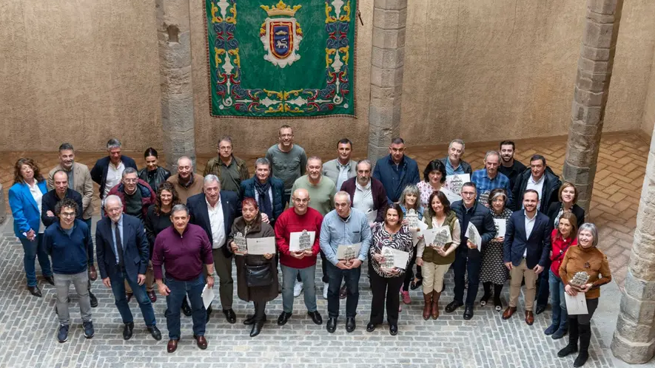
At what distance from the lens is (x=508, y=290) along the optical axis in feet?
35.7

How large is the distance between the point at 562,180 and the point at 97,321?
6.29 m

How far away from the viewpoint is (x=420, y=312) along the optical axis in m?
10.4

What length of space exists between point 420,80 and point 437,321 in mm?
5073

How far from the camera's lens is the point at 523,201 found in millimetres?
9591

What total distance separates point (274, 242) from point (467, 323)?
8.11 feet

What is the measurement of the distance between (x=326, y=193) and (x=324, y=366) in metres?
1.90

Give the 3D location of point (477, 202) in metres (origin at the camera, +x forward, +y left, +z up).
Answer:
(9.75, -1.61, -0.19)

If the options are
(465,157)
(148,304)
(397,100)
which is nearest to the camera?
(148,304)

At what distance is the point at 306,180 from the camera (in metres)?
10.1

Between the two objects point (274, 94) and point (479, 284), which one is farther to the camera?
point (274, 94)

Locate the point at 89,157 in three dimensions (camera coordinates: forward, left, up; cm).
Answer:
(1413, 372, 42)

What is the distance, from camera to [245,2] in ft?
41.0

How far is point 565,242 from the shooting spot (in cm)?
940

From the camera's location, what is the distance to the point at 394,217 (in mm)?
9140

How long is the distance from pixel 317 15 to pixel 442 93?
2772mm

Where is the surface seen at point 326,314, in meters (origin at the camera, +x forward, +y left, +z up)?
(10.33, 0.01, -1.49)

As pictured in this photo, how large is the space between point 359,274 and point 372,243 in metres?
0.45

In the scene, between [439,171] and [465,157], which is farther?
[465,157]

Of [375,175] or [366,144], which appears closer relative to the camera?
[375,175]

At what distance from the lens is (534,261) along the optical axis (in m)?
9.78

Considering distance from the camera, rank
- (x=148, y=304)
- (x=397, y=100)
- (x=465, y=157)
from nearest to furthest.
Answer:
(x=148, y=304)
(x=397, y=100)
(x=465, y=157)

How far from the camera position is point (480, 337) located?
10000mm
